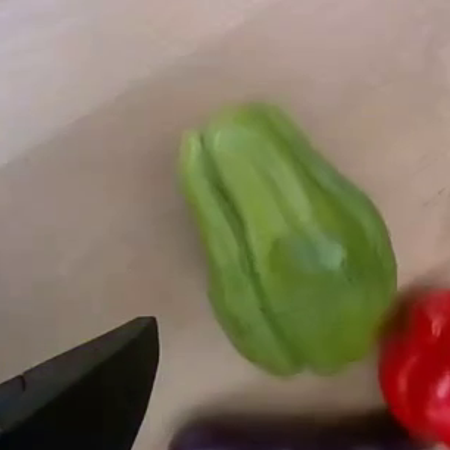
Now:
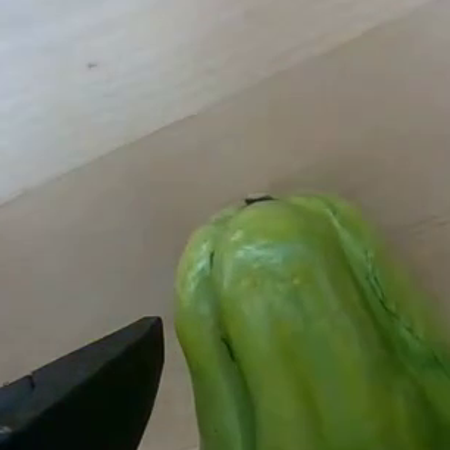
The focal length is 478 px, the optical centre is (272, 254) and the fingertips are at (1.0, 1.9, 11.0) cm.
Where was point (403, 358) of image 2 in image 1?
[321, 184]
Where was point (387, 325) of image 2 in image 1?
[310, 170]
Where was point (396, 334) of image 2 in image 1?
[315, 174]
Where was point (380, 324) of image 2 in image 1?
[306, 169]
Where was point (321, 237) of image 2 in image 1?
[265, 123]
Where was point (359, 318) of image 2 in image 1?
[294, 165]
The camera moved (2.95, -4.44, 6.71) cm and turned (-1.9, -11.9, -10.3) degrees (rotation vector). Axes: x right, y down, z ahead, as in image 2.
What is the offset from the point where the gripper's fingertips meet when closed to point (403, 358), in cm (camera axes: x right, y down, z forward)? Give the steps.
Match in image 1: (321, 184)
Lens distortion: small
With the camera's turn undone = (321, 184) rotated by (1.9, 11.9, 10.3) degrees = (439, 184)
Disparity in y = 184 − 358 = -174 px
Pixels from centre = 184 − 254 = -70 px
Depth = (focal length × move down − pixels from centre × move ahead) ÷ disparity = (478 × (-4.44) − (-70) × 6.71) ÷ (-174) = (-2122.32 − (-469.7)) ÷ (-174) = -1652.62 ÷ (-174) = 9.5 cm
Right of the camera = (x − centre x) × depth ÷ focal length = (403 − 272) × 9.5 ÷ 478 = 2.6 cm
Down from the camera = (y − centre y) × depth ÷ focal length = (358 − 254) × 9.5 ÷ 478 = 2.1 cm
From the fingertips = (right, down, depth) − fingertips = (2.6, 2.1, 9.5) − (1.0, 1.9, 11.0) = (1.6, 0.2, -1.5) cm
Between the fingers? yes
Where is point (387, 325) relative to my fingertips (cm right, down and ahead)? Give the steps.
Match in image 1: (310, 170)
Lens distortion: small
With the camera's turn undone = (310, 170) rotated by (1.9, 11.9, 10.3) degrees = (430, 167)
Disparity in y = 167 − 325 = -158 px
Pixels from centre = 167 − 254 = -87 px
Depth = (focal length × move down − pixels from centre × move ahead) ÷ disparity = (478 × (-4.44) − (-87) × 6.71) ÷ (-158) = (-2122.32 − (-583.77)) ÷ (-158) = -1538.55 ÷ (-158) = 9.7 cm
Right of the camera = (x − centre x) × depth ÷ focal length = (387 − 272) × 9.7 ÷ 478 = 2.3 cm
Down from the camera = (y − centre y) × depth ÷ focal length = (325 − 254) × 9.7 ÷ 478 = 1.4 cm
From the fingertips = (right, down, depth) − fingertips = (2.3, 1.4, 9.7) − (1.0, 1.9, 11.0) = (1.3, -0.5, -1.3) cm
Between the fingers? yes
